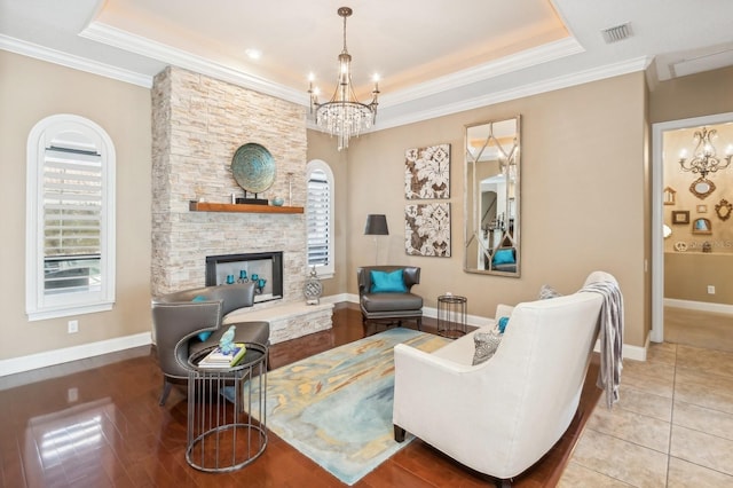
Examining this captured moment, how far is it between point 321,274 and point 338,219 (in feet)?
3.55

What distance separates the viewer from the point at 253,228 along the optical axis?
494 centimetres

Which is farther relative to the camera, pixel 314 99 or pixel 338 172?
pixel 338 172

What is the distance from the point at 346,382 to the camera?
10.9 feet

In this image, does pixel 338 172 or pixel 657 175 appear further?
pixel 338 172

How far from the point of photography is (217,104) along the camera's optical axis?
14.6ft

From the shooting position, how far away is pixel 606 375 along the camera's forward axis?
2291 mm

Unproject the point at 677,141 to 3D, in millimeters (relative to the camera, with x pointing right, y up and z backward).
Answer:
(5580, 1839, -6457)

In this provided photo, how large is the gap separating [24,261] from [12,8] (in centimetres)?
227

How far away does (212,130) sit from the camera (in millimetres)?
4438

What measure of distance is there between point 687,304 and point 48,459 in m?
8.64

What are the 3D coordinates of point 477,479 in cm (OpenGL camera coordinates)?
(65, -138, -210)

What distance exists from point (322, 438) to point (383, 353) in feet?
5.38

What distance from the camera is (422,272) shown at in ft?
19.1

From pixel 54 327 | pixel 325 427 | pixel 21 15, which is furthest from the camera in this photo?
pixel 54 327

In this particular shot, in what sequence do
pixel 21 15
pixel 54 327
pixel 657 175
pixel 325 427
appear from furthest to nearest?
1. pixel 657 175
2. pixel 54 327
3. pixel 21 15
4. pixel 325 427

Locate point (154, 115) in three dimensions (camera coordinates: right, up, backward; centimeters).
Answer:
(-259, 157, -438)

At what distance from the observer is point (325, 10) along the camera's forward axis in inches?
136

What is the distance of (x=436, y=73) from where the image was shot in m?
4.91

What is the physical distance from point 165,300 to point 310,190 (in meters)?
3.38

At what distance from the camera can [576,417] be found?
2.78 metres

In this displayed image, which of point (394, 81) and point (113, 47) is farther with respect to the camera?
point (394, 81)

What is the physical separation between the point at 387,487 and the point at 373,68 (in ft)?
15.0
